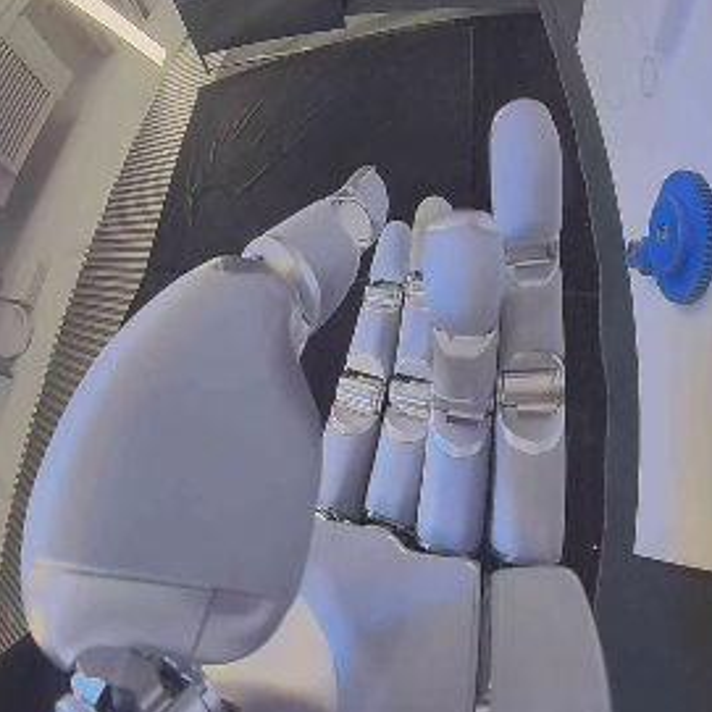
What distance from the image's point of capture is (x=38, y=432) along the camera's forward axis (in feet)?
3.263

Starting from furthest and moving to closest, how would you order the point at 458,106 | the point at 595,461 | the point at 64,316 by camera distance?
the point at 64,316 → the point at 458,106 → the point at 595,461

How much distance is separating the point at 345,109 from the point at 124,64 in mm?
1584

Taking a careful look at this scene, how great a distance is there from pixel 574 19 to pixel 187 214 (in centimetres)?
108.8

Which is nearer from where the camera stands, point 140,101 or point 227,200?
point 227,200

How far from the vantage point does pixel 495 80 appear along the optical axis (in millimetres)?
864

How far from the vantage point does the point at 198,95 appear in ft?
3.968

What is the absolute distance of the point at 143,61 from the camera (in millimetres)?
1437

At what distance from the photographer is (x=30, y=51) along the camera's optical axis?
41.17 inches

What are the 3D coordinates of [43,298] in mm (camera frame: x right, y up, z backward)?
(-1343, 175, -1148)

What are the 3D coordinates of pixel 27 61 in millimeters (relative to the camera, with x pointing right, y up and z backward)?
(-1648, 1203, -1048)

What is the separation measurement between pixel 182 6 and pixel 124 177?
625mm

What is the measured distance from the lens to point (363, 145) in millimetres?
918

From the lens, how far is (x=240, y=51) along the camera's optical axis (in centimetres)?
122.3

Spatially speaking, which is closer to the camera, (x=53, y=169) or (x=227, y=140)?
(x=227, y=140)

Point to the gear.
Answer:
(679, 232)

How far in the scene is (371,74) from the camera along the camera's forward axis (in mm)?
985

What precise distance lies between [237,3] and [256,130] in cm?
48.6
